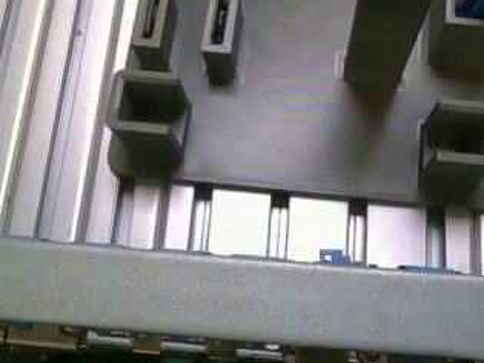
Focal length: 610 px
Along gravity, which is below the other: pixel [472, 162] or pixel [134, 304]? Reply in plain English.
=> Of pixel [472, 162] and pixel [134, 304], pixel [472, 162] is lower.
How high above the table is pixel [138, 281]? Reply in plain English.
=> Measured up from the table, pixel [138, 281] is at 17.2 cm.
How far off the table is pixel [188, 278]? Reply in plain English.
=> Pixel [188, 278] is 17.3 cm above the table.
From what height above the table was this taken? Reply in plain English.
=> The camera is 29.7 cm above the table.
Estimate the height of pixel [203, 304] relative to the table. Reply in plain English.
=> Relative to the table, the height of pixel [203, 304] is 17.3 cm.
